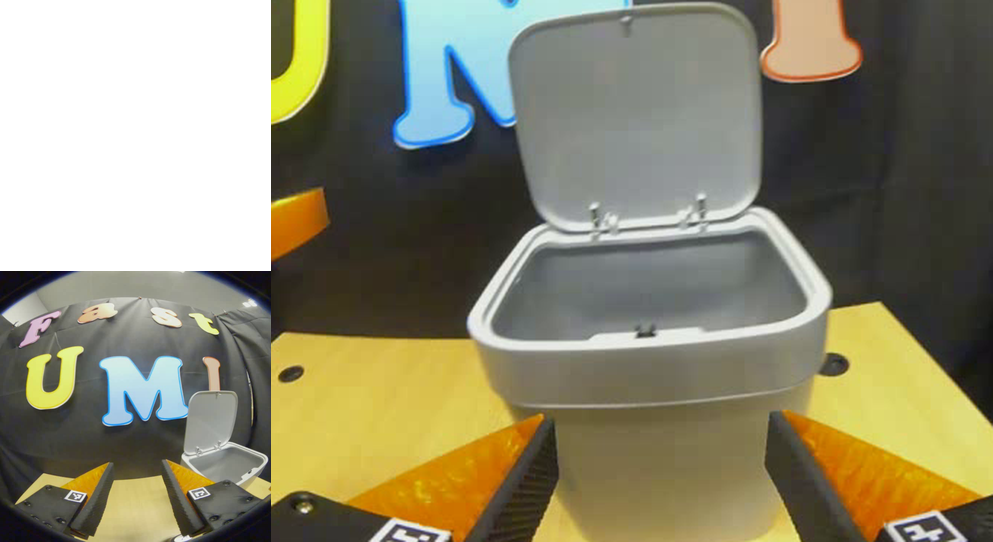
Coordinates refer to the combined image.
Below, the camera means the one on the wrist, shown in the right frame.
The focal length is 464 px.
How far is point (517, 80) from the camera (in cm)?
33.3
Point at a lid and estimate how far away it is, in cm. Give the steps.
Location: (637, 119)
Edge pixels: (517, 132), (760, 105)
Size in the image = sqrt((760 - 517)^2 + (132 - 105)^2) = 244 px
Physical size ≈ 19.6 cm
Depth = focal length * physical size / size in the image = 464 * 19.6 / 244 = 37.3 cm
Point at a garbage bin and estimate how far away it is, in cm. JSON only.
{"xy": [652, 373], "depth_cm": 23.0}
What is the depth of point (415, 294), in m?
0.654
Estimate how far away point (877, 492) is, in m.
0.084
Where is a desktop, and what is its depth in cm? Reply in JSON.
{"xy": [332, 417], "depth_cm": 48.8}
